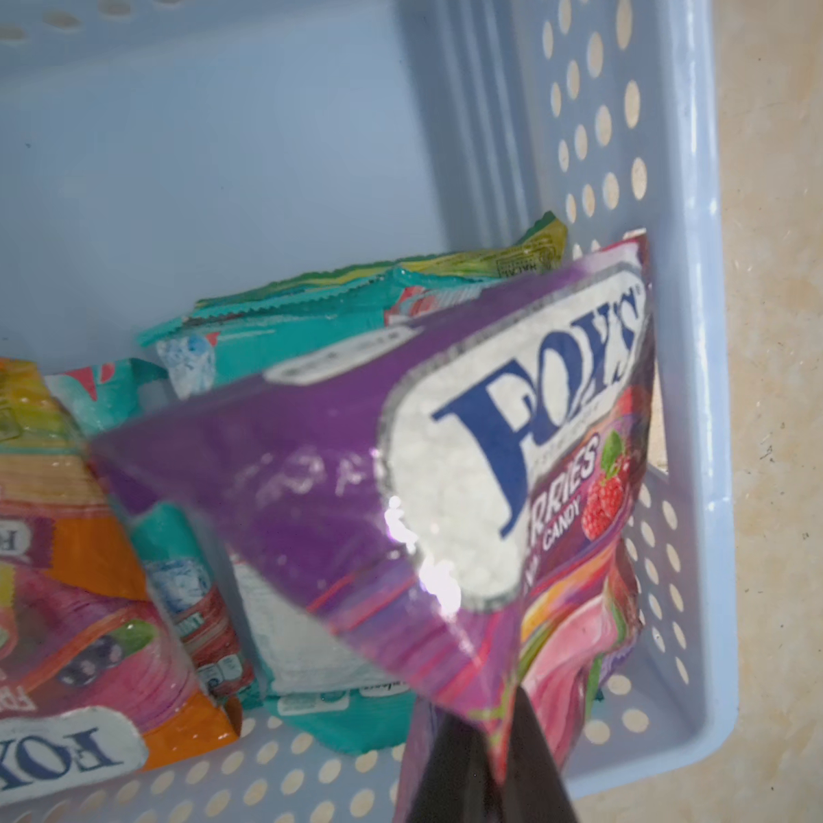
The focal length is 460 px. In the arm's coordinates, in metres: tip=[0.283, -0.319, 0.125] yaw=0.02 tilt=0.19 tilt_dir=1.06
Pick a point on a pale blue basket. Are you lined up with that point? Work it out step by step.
Pale blue basket: pixel (68, 164)
Spot straight below the gripper: (450, 479)
Gap right in the picture: about -0.122 m
Gap up in the picture: about 0.110 m
Picture right, in the arm's axes = (cos(yaw), sin(yaw)) = (cos(0.02), sin(0.02)) = (1.000, 0.020)
Picture up, in the arm's axes = (-sin(yaw), cos(yaw)) = (-0.020, 1.000)
Move = gap right * picture right + gap up * picture up = -0.122 * (1.000, 0.020) + 0.110 * (-0.020, 1.000) = (-0.124, 0.108) m
Goal = tip + move = (0.283, -0.319) + (-0.124, 0.108) = (0.159, -0.211) m
Length of the move = sqrt((-0.124)^2 + 0.108^2) = 0.164 m
Lined up (within 0.02 m)? 0.164 >= 0.02, so no
